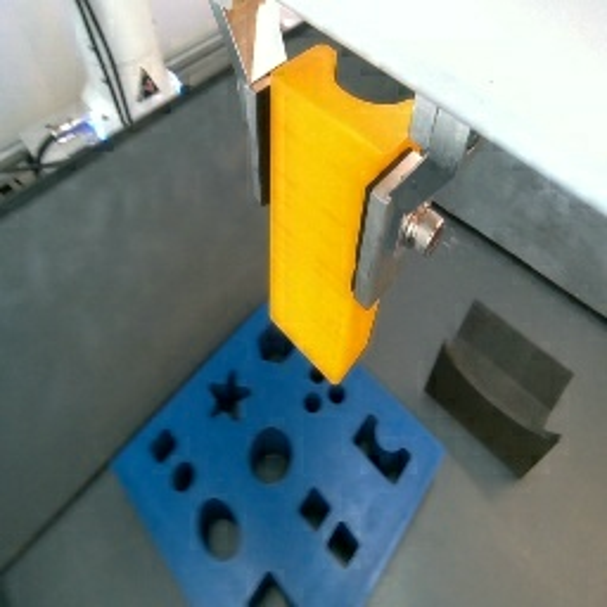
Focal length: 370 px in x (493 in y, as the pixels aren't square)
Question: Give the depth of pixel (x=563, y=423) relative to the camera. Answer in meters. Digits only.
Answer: 0.420

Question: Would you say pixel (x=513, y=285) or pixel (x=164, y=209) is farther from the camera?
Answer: pixel (x=513, y=285)

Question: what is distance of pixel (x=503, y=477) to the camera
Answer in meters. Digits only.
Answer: 0.392

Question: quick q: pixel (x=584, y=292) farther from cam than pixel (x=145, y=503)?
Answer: Yes

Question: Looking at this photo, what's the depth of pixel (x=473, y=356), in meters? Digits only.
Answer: 0.455

